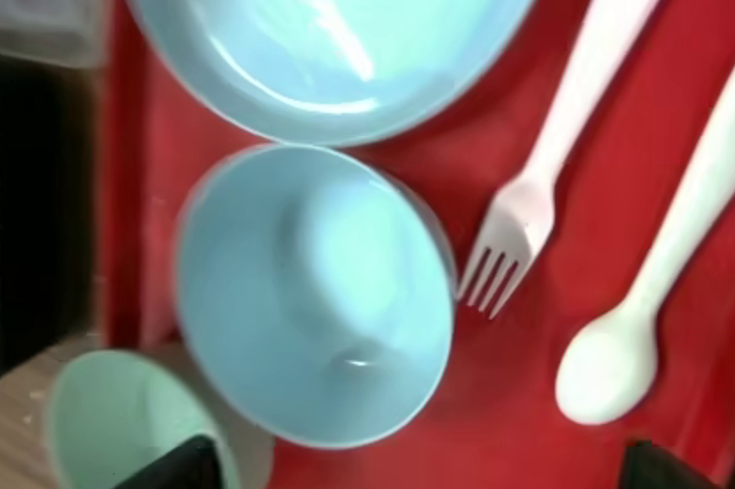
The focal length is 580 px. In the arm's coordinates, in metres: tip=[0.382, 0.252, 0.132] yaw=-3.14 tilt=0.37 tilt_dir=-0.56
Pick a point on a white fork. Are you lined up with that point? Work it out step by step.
White fork: at (493, 263)
Spot straight below the gripper: (533, 263)
Error right in the picture ≈ -0.016 m
Error up in the picture ≈ -0.001 m
Picture right, in the arm's axes = (cos(yaw), sin(yaw)) = (cos(-3.14), sin(-3.14)) = (-1.000, -0.002)
Picture up, in the arm's axes = (-sin(yaw), cos(yaw)) = (0.002, -1.000)
Move = error right × picture right + error up × picture up = -0.016 × (-1.000, -0.002) + (-0.001) × (0.002, -1.000) = (0.016, 0.001) m
New position = tip + move = (0.382, 0.252) + (0.016, 0.001) = (0.398, 0.253) m
Length of the move = √(0.016² + 0.001²) = 0.016 m
Lined up (within 0.02 m)? 0.016 < 0.02, so yes
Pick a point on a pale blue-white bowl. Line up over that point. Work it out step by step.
Pale blue-white bowl: at (325, 36)
Spot straight below the gripper: (533, 263)
Error right in the picture ≈ -0.090 m
Error up in the picture ≈ 0.088 m
Picture right, in the arm's axes = (cos(yaw), sin(yaw)) = (cos(-3.14), sin(-3.14)) = (-1.000, -0.002)
Picture up, in the arm's axes = (-sin(yaw), cos(yaw)) = (0.002, -1.000)
Move = error right × picture right + error up × picture up = -0.090 × (-1.000, -0.002) + 0.088 × (0.002, -1.000) = (0.090, -0.088) m
New position = tip + move = (0.382, 0.252) + (0.090, -0.088) = (0.472, 0.164) m
Length of the move = √(0.090² + (-0.088)²) = 0.126 m
Lined up already (within 0.02 m)? 0.126 ≥ 0.02, so no
